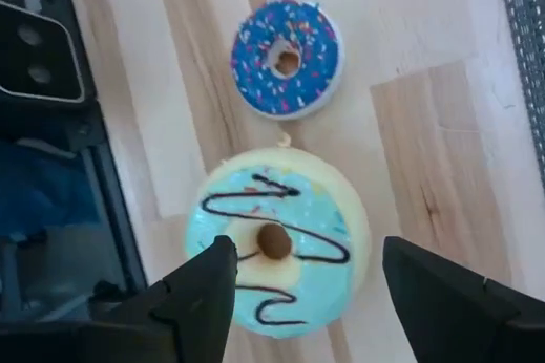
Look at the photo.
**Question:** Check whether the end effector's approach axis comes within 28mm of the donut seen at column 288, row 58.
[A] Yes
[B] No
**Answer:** B

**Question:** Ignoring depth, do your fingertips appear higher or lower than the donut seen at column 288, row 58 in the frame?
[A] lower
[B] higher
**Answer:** A

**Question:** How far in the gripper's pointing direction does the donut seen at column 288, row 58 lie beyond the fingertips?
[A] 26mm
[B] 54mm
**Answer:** B

